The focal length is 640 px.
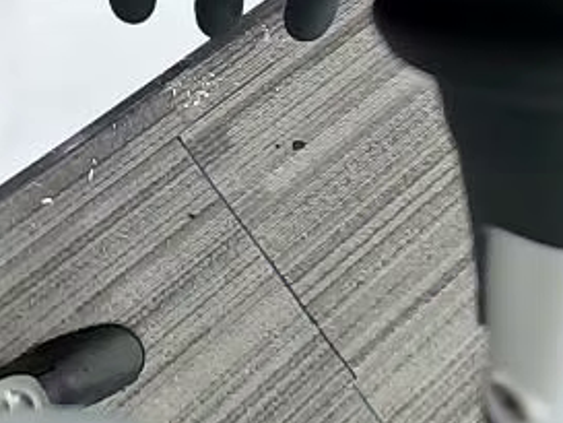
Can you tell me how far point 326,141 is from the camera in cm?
71.2

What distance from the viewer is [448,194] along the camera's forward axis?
2.487ft

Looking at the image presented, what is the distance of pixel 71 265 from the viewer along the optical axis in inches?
23.44

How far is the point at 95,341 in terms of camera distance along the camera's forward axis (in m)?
0.591

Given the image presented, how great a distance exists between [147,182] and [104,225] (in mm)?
61

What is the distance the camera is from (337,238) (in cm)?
70.3

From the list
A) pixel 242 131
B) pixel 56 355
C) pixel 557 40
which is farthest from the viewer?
pixel 242 131

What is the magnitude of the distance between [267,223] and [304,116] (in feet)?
0.408

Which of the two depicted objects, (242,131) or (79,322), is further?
(242,131)

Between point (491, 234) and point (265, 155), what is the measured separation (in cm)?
60.6

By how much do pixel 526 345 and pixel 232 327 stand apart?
576 millimetres

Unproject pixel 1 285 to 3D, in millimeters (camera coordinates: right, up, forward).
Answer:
(-258, -69, 569)

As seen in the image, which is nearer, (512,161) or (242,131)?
(512,161)

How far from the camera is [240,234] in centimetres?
66.3

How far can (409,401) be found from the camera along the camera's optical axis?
710 millimetres

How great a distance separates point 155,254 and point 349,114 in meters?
0.264

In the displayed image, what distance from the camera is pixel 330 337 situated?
0.687m

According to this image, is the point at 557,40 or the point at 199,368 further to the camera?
the point at 199,368

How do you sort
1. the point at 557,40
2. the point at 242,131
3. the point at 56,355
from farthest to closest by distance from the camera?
1. the point at 242,131
2. the point at 56,355
3. the point at 557,40

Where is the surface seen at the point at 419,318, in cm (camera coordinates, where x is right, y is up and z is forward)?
(14.2, -11.3, 72.6)

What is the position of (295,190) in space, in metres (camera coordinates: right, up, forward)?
(0.014, 0.022, 0.692)

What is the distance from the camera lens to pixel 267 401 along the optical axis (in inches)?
25.74

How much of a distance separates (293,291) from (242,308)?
58 millimetres
